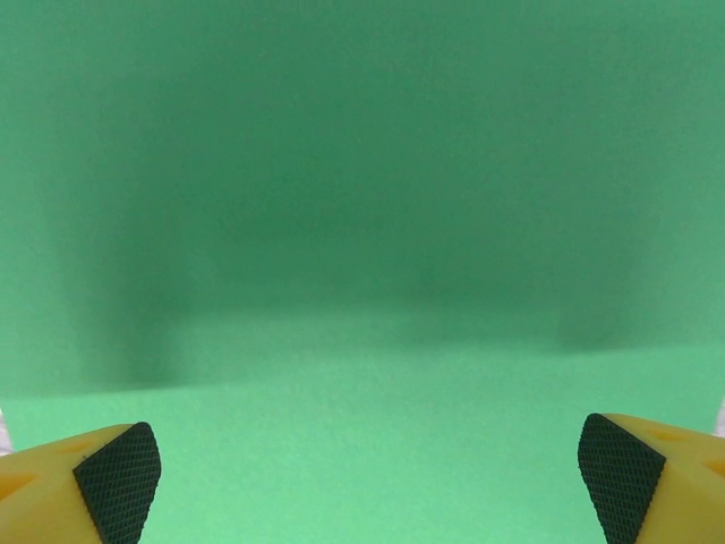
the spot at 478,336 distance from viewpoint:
11 cm
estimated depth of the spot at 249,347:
11 cm
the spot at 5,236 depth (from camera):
10 cm
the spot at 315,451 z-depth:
12 cm
